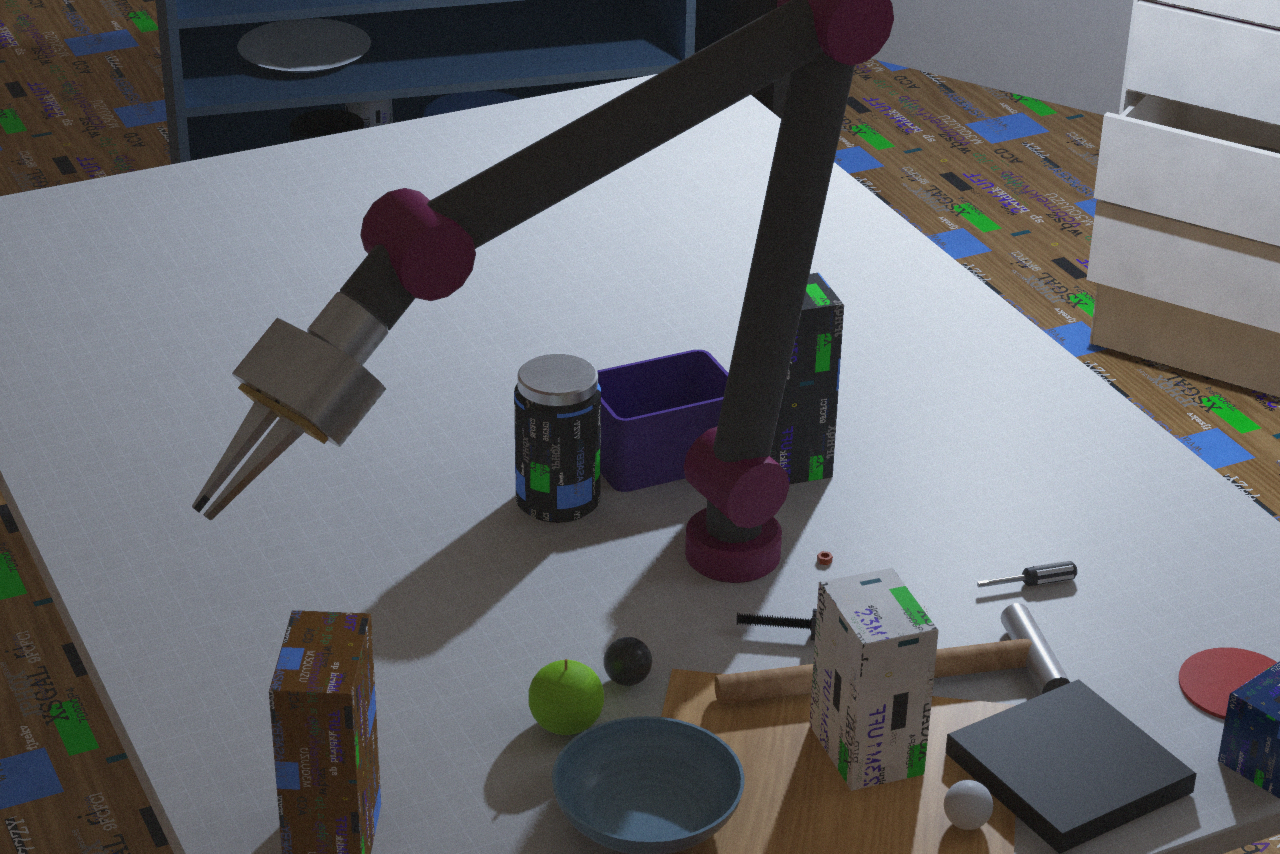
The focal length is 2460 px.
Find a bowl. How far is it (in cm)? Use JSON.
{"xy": [648, 784], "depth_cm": 203.5}
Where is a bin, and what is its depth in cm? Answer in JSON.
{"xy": [661, 433], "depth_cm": 239.6}
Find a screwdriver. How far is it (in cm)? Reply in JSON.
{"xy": [1039, 575], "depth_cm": 228.1}
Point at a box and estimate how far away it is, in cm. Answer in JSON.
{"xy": [872, 678], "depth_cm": 198.0}
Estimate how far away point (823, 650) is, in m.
2.05
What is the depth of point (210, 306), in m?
2.72
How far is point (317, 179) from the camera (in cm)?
298.5
